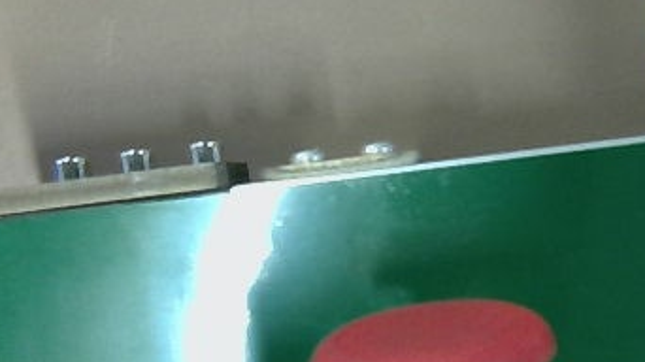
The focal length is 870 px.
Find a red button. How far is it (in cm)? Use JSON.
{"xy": [419, 355], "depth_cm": 14.0}
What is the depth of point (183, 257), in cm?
17.7
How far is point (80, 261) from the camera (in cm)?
17.7
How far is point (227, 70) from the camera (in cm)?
24.4
